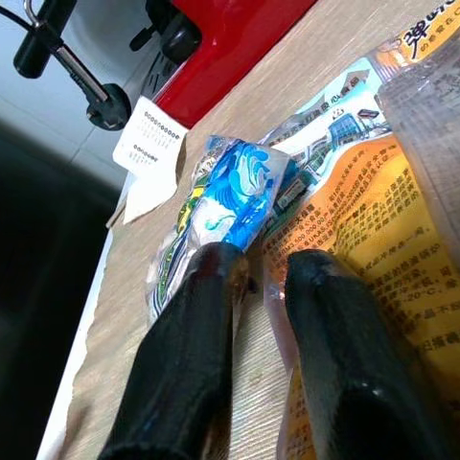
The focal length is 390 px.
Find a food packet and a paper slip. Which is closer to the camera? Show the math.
Food packet: pixel (415, 187), depth ≈ 9.6 cm
Paper slip: pixel (150, 141), depth ≈ 35.4 cm
Compare the depths: 9.6 < 35.4
Closer: food packet
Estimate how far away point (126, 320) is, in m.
0.25
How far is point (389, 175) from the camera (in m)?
0.11
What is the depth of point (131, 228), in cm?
34.5
